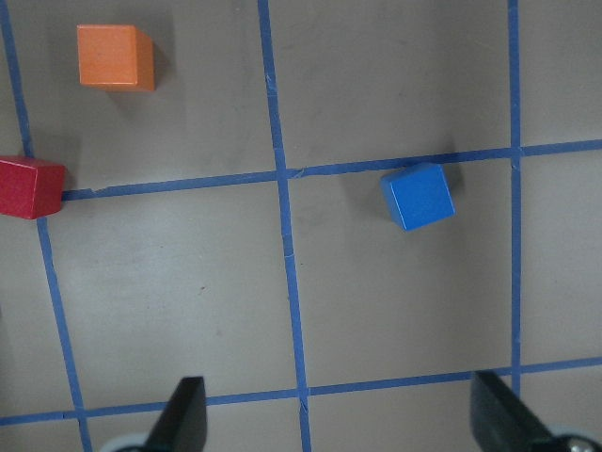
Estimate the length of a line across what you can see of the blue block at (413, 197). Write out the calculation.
Actual span ≈ 5.6 cm
Edges: (389, 206), (447, 185)
Span in the image = sqrt((447 - 389)^2 + (206 - 185)^2) = 62 px
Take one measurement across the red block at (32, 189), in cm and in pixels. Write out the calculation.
Actual span ≈ 5.7 cm
Edges: (32, 158), (32, 218)
Span in the image = 218 - 158 = 60 px
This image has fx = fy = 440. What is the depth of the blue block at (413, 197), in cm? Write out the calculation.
Depth = focal length * actual span / span in the image = 440 * 5.6 / 62 = 39.7 cm
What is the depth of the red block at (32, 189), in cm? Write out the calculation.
Depth = focal length * actual span / span in the image = 440 * 5.7 / 60 = 41.8 cm
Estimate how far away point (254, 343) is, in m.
0.469
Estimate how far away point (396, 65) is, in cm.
42.2
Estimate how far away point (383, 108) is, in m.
0.429
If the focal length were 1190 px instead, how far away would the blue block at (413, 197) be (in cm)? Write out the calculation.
Depth = focal length * actual span / span in the image = 1190 * 5.6 / 62 = 107.5 cm
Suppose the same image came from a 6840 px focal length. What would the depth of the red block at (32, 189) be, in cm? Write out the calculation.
Depth = focal length * actual span / span in the image = 6840 * 5.7 / 60 = 649.8 cm
